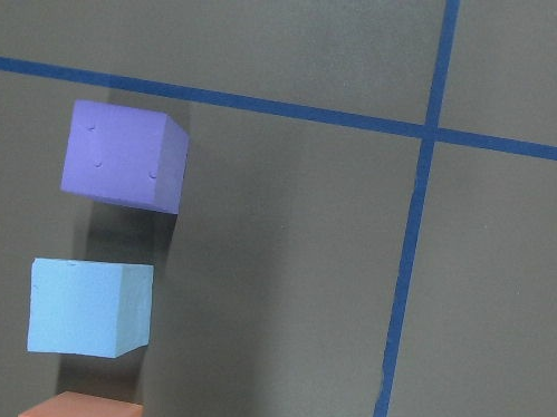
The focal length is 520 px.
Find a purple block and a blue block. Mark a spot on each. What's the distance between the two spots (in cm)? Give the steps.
Purple block: pixel (125, 158), depth ≈ 33.1 cm
Blue block: pixel (90, 307), depth ≈ 31.1 cm
Difference across the image ≈ 9.5 cm
Depth difference = 33.1 - 31.1 = 2.0 cm
Total distance = √(difference across the image² + depth difference²) = √(9.5² + 2.0²) = 9.7 cm
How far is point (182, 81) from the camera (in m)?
0.393
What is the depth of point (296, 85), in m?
0.392
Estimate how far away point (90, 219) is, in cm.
39.4
